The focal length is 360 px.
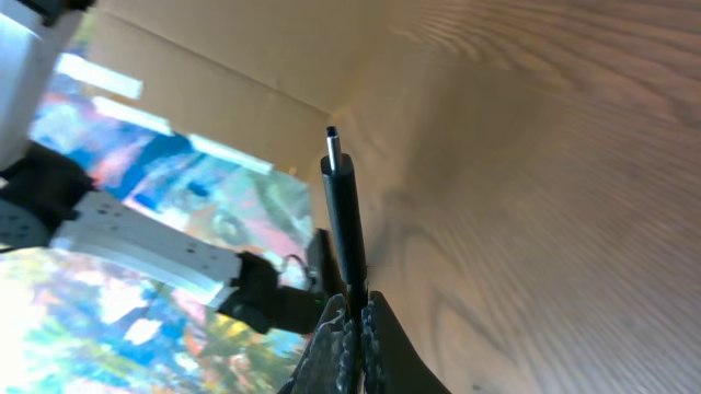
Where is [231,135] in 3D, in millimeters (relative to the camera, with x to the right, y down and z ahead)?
(-312, -162, 957)

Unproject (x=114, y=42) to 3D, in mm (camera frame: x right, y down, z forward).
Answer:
(-541, -355, 817)

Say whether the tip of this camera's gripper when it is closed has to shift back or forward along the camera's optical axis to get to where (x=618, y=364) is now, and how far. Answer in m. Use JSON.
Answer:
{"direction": "forward", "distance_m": 0.096}

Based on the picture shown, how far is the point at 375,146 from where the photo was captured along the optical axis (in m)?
0.637

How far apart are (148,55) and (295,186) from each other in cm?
49.8

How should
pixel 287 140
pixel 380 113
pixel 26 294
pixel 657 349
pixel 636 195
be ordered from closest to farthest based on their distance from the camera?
1. pixel 657 349
2. pixel 636 195
3. pixel 380 113
4. pixel 287 140
5. pixel 26 294

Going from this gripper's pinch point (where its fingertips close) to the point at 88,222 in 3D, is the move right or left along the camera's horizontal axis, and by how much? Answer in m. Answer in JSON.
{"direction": "left", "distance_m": 0.271}

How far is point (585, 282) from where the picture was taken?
8.73 inches

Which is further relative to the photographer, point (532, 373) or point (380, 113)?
point (380, 113)

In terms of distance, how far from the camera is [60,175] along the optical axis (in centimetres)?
36.5

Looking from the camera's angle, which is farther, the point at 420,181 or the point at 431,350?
the point at 420,181

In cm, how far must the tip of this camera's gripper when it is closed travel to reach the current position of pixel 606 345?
18.8

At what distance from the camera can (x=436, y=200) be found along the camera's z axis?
0.402m

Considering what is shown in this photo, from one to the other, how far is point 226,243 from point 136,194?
0.966 feet

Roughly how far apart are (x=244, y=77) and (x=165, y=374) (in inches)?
47.37

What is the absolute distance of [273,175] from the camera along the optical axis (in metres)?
1.042

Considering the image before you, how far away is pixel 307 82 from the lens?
3.004 ft

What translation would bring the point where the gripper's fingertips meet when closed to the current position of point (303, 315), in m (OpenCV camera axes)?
(-0.060, 0.134, 0.402)

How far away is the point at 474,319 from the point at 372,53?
73.5cm

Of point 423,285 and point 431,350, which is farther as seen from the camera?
point 423,285

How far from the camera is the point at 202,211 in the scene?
106.7 centimetres

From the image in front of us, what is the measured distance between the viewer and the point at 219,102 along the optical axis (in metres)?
0.911

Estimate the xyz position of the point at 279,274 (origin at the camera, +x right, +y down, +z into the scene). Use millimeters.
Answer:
(-95, 111, 499)

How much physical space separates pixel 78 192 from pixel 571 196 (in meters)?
0.463

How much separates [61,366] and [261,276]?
4.387 feet

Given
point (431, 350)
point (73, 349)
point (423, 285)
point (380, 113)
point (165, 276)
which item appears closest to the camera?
point (431, 350)

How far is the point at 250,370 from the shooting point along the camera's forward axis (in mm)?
1431
